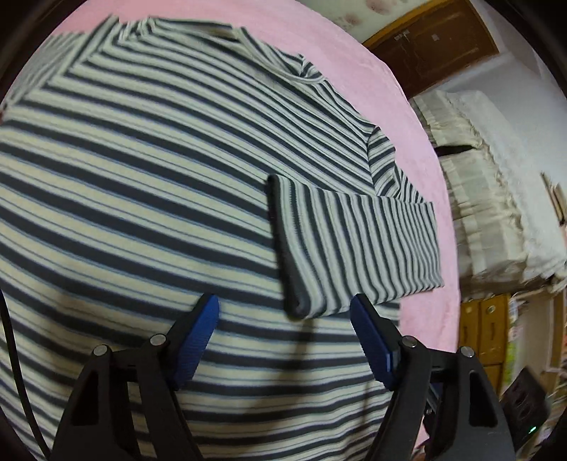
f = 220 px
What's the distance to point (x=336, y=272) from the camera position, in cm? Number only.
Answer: 16
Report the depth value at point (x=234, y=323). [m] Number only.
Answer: 0.11
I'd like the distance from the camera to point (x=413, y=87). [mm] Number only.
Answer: 1872
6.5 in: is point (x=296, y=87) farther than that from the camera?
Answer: Yes.
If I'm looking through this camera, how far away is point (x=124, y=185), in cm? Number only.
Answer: 10
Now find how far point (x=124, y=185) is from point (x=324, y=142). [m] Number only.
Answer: 0.19
